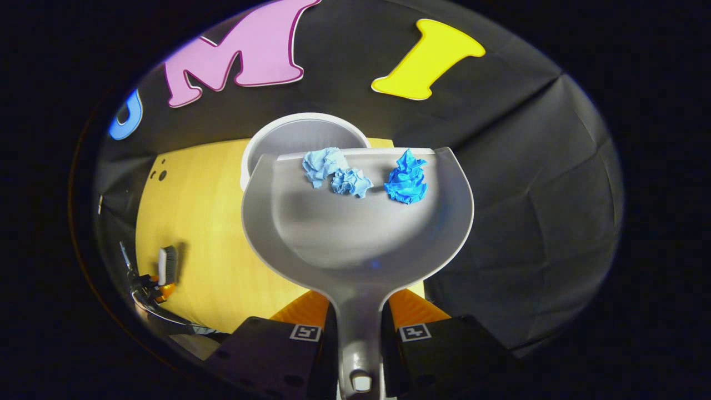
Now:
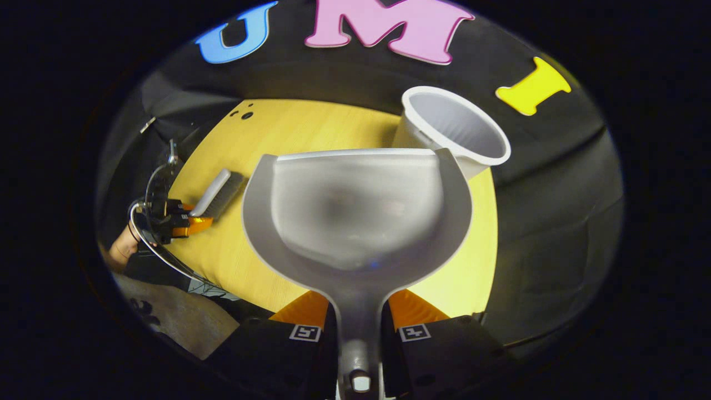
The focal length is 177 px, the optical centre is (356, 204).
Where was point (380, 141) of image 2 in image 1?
hidden
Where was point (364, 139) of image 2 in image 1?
hidden
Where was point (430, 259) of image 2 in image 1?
on the gripper
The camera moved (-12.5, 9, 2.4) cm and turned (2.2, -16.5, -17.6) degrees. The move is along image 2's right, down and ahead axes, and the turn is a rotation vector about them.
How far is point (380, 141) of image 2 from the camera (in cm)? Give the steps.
In image 1: hidden, so can't triangulate
Depth by eye ≈ 53.3 cm
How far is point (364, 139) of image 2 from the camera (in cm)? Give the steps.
In image 1: hidden, so can't triangulate
Depth by eye ≈ 53.5 cm
